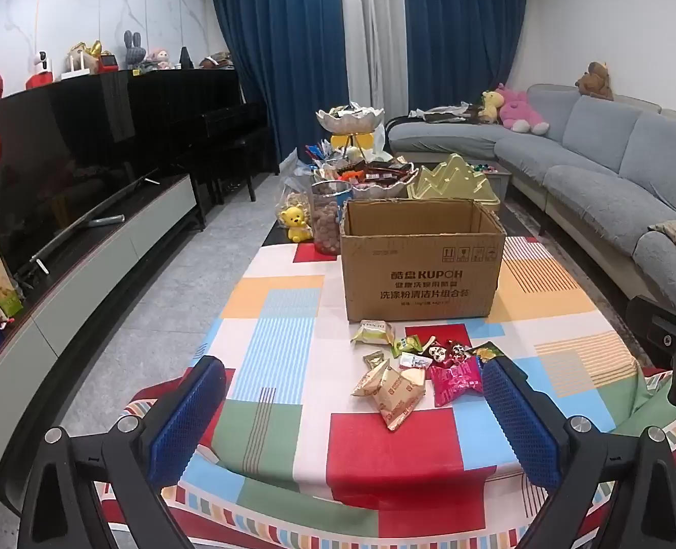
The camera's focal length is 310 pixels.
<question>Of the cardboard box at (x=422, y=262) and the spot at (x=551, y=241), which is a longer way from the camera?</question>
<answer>the spot at (x=551, y=241)</answer>
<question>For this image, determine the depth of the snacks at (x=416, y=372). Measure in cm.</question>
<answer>38.7 cm</answer>
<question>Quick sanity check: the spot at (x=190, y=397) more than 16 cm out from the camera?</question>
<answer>nope</answer>
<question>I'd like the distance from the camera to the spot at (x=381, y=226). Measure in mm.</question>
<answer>543 mm</answer>
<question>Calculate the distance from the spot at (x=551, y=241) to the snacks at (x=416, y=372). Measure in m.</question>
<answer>1.455 m</answer>
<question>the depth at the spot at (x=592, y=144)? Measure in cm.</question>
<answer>139.6 cm</answer>
